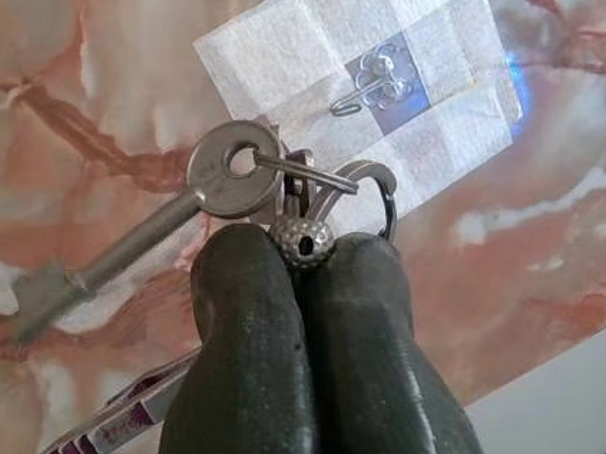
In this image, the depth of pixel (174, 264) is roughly 23 cm.
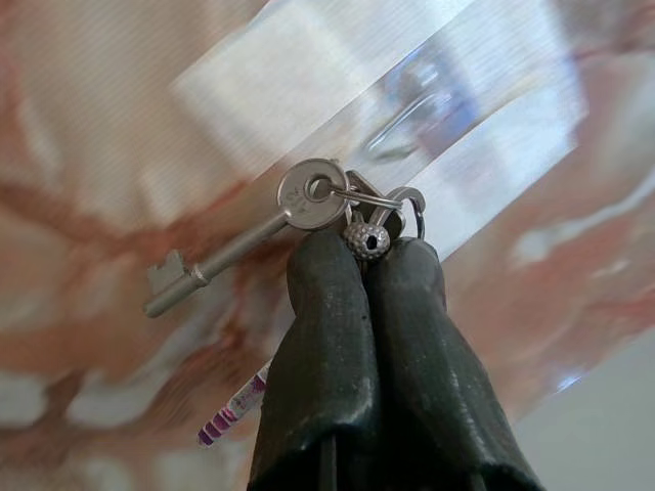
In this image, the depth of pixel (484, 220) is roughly 15 cm.
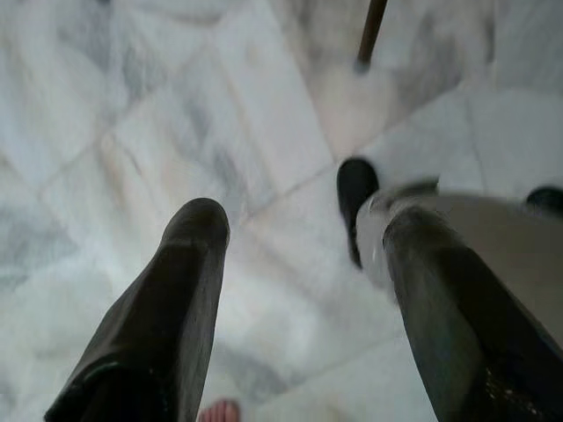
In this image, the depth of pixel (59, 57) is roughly 64 cm.
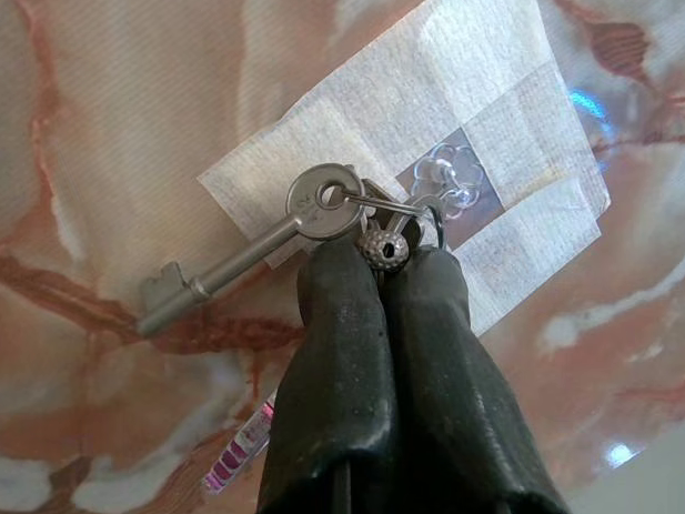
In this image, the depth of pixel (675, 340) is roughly 19 cm.
